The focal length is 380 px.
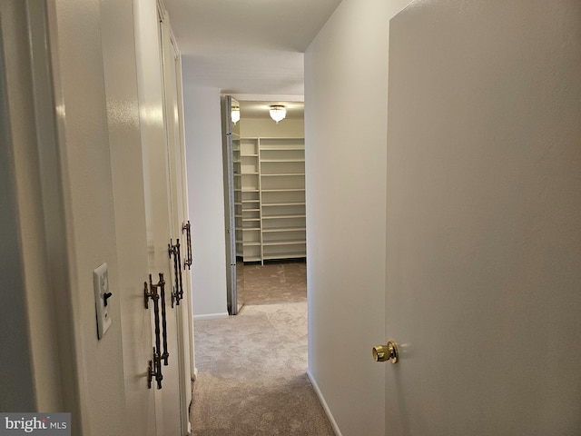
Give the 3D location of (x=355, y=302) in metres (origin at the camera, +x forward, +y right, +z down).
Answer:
(1.79, 0.31, 0.40)

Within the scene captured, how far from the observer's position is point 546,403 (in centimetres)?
59

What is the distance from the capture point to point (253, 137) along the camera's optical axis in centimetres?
631

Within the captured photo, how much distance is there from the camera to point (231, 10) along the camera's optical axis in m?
1.91

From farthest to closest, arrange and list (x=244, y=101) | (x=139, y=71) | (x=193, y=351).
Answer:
1. (x=244, y=101)
2. (x=193, y=351)
3. (x=139, y=71)

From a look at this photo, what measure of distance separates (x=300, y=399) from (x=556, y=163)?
2360mm

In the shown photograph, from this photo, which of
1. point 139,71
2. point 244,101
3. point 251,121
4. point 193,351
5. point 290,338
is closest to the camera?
point 139,71

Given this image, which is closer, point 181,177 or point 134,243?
point 134,243

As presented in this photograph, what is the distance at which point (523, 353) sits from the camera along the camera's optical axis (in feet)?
2.07

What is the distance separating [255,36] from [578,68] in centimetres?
206

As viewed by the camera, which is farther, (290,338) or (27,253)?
(290,338)

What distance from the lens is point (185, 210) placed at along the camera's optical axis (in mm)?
2707

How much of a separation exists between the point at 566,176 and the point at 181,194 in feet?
7.21

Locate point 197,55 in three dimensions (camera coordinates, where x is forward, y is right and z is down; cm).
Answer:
(268, -66, -115)

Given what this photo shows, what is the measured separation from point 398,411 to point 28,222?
1070mm

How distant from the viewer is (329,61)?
203 cm

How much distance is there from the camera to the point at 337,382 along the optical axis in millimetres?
2127

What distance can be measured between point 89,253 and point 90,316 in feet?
0.31

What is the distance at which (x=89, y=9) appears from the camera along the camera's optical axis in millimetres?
646

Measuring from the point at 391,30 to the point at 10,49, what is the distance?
0.95m

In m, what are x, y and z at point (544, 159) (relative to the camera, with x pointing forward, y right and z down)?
(0.58, 0.39, -0.09)

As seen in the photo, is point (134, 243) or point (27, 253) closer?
point (27, 253)

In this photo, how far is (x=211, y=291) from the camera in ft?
13.0
